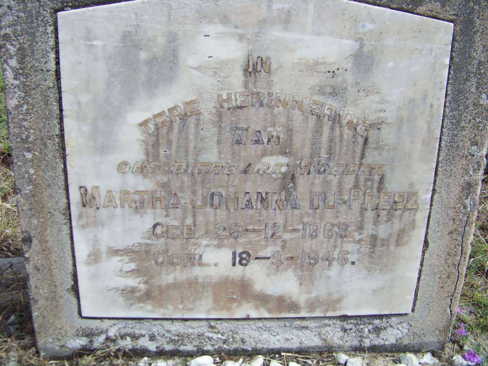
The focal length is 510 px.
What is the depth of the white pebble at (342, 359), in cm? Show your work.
Edge pixels: (334, 358), (349, 358)
Actual size: about 2.7 cm
Size in the image = 349 - 334 = 15 px
Depth = focal length * actual size / size in the image = 510 * 2.7 / 15 = 91.8 cm
